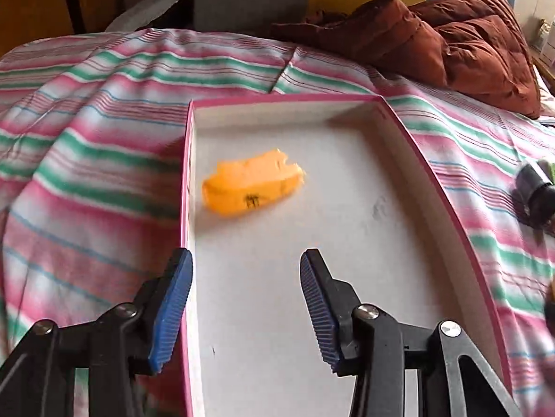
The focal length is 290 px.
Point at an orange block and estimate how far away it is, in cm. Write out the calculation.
Location: (252, 182)
Opposite edges: (200, 196), (303, 170)
Size in pixels = sqrt((303 - 200)^2 + (196 - 170)^2) = 106 px
Real size: about 7.5 cm
Distance = focal length * real size / size in pixels = 290 * 7.5 / 106 = 20.5 cm
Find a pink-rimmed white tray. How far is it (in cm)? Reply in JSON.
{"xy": [408, 143], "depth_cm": 22.2}
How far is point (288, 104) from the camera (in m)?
0.258
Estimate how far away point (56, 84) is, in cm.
32.9
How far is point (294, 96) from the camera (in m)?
0.256
